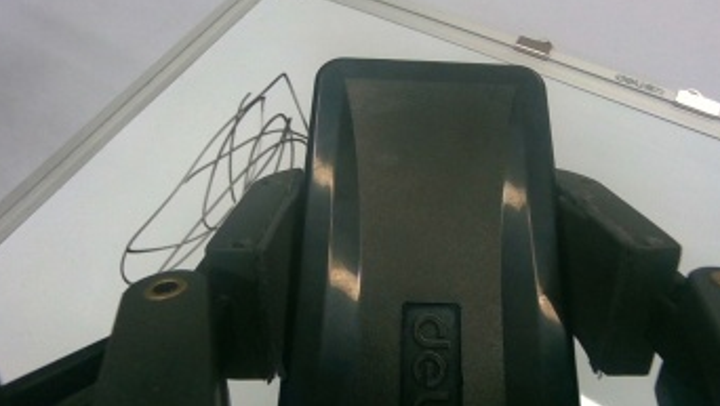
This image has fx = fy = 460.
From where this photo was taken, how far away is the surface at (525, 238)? 7.9 centimetres
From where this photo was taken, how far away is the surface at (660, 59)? 22.6 centimetres
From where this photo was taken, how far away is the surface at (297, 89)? 23.5 centimetres
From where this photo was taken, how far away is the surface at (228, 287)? 7.1 centimetres
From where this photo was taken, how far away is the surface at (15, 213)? 22.0 centimetres
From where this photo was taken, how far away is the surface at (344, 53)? 24.5 centimetres
